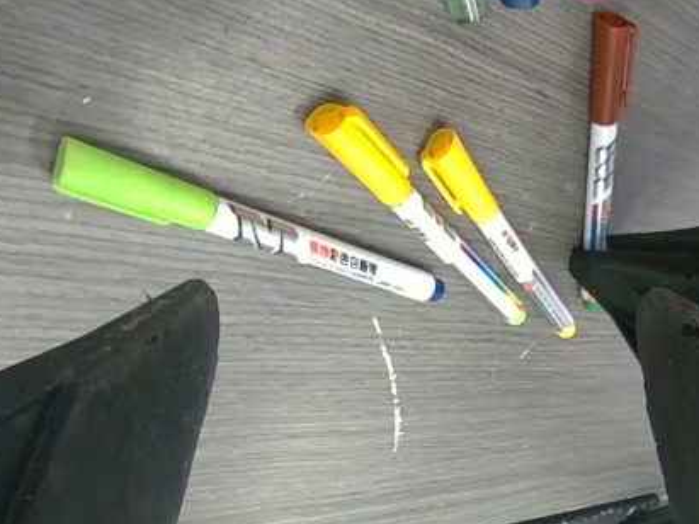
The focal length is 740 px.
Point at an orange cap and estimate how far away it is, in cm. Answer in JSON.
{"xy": [614, 31], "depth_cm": 24.9}
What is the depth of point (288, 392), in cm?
25.7
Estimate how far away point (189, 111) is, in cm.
18.7
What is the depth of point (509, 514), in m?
0.41
